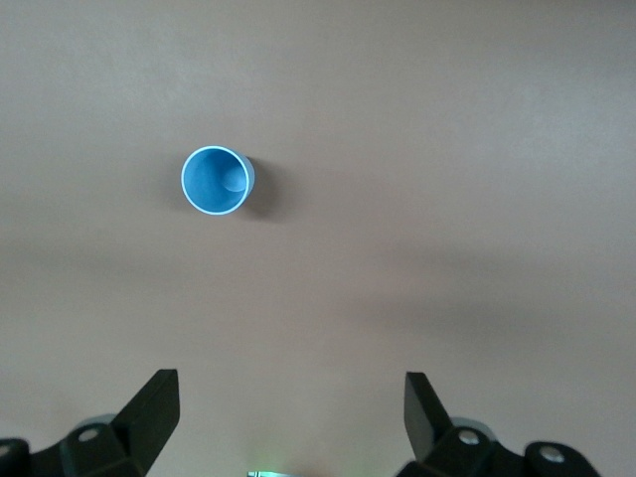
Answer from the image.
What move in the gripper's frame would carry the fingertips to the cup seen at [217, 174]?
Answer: 5.0 in to the left / 4.2 in up / 14.9 in forward
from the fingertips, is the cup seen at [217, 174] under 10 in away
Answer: Nope
